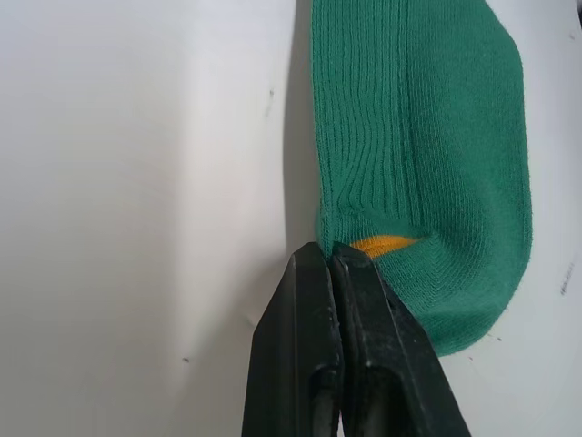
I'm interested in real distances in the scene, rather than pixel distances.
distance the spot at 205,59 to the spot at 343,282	3.4 inches.
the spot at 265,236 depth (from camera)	4.3 inches.
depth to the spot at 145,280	3.8 inches.
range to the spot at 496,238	4.7 inches.
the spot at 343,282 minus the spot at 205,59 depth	-1.7 inches.
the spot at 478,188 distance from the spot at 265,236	3.0 inches.
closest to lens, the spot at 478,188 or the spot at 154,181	The spot at 154,181.
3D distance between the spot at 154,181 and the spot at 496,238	4.3 inches.
